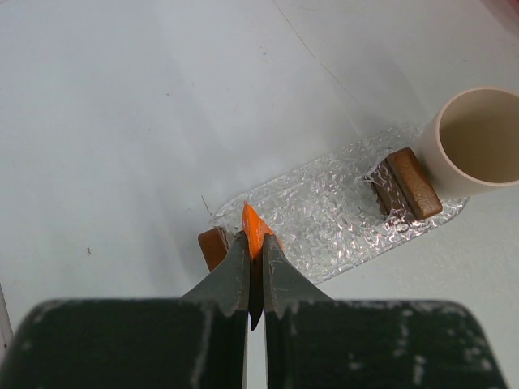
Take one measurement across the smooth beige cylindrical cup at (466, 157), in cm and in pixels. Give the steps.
Physical span ≈ 8.1 cm
Edge pixels: (466, 91), (466, 196)
Span in pixels = 196 - 91 = 105 px
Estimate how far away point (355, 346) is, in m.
0.032
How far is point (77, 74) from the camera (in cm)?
39.2
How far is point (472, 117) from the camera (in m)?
0.266
